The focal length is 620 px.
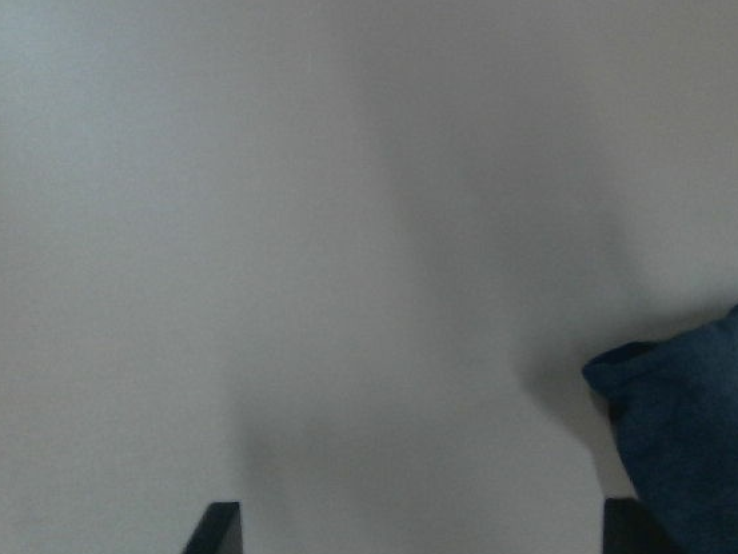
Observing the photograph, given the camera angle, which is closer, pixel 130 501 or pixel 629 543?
pixel 629 543

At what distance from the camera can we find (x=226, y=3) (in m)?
0.275

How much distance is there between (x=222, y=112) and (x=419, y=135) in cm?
8.3

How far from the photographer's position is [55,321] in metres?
0.226

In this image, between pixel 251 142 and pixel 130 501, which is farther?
pixel 251 142

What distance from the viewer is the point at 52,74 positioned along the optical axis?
0.257 metres

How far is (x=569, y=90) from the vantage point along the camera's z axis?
275 mm

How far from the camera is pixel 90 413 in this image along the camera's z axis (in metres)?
0.216

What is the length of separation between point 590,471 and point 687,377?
51mm

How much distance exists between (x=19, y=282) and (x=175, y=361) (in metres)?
0.066

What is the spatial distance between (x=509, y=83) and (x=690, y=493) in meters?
0.179

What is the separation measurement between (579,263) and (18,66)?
244 millimetres

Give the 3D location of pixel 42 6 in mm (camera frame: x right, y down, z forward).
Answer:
(-140, -116, 267)

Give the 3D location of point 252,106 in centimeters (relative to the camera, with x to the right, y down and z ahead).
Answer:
(-4.8, -7.1, 26.0)

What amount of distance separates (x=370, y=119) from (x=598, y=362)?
5.28 inches

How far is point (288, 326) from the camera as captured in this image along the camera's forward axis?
0.761 feet

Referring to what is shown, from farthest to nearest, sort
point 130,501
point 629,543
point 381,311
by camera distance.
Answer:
point 381,311, point 130,501, point 629,543

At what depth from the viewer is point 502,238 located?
25.0 centimetres

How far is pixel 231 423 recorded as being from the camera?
0.218 meters

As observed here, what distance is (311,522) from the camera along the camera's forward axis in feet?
0.682

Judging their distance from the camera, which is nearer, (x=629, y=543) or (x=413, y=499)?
(x=629, y=543)

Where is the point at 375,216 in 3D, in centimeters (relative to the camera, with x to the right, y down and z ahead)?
(0.3, -2.4, 24.9)

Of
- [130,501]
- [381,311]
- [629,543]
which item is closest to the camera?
[629,543]
